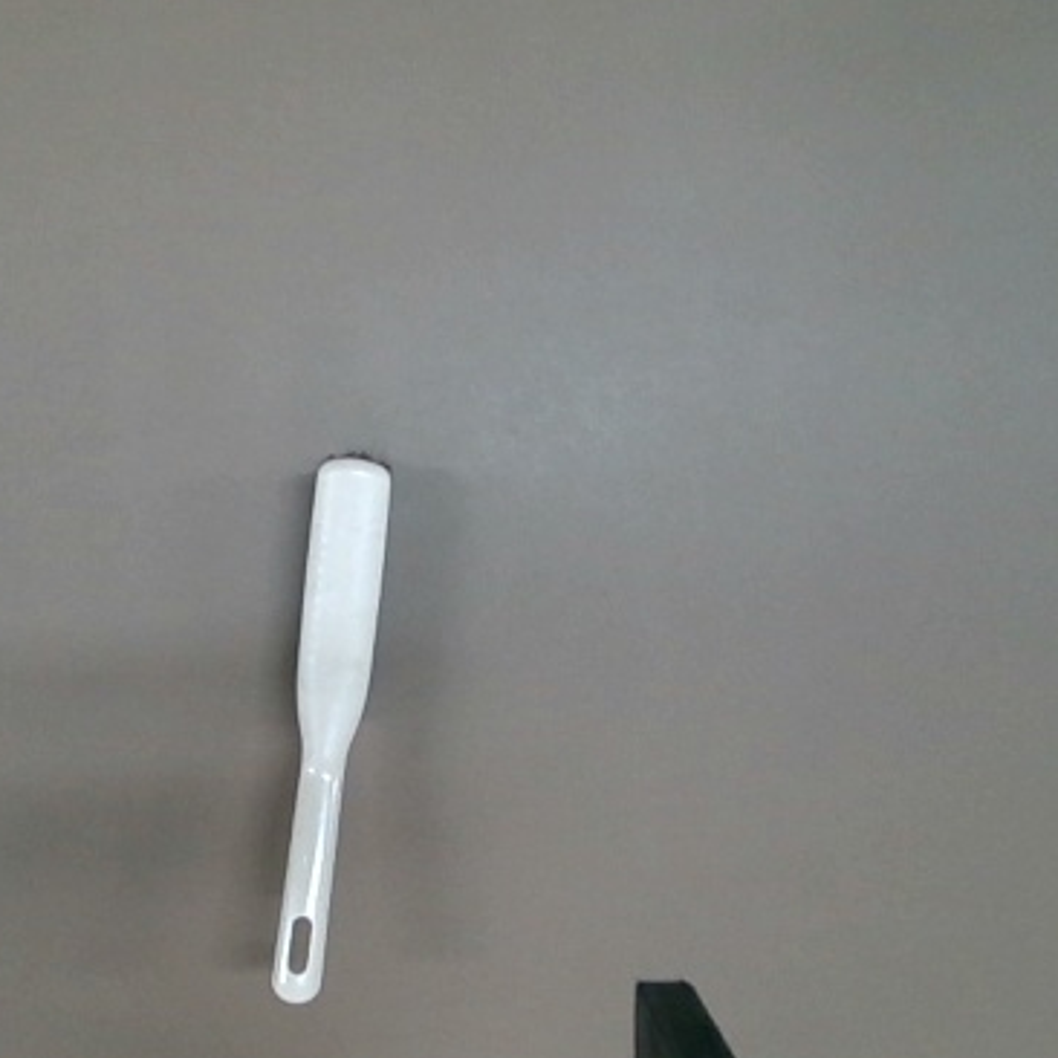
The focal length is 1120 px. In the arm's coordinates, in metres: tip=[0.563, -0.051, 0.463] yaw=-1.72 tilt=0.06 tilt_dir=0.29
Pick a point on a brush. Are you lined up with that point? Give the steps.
Brush: pixel (330, 669)
Where the gripper would land: (372, 658)
Offset right in the picture ≈ -0.022 m
Offset up in the picture ≈ -0.004 m
Picture right, in the arm's axes = (cos(yaw), sin(yaw)) = (cos(-1.72), sin(-1.72)) = (-0.149, -0.989)
Picture up, in the arm's axes = (-sin(yaw), cos(yaw)) = (0.989, -0.149)
Move = offset right × picture right + offset up × picture up = -0.022 × (-0.149, -0.989) + (-0.004) × (0.989, -0.149) = (-0.001, 0.022) m
Target = tip + move = (0.563, -0.051) + (-0.001, 0.022) = (0.562, -0.029) m
Distance to move = √((-0.001)² + 0.022²) = 0.022 m
Lined up (within 0.02 m)? 0.022 ≥ 0.02, so no
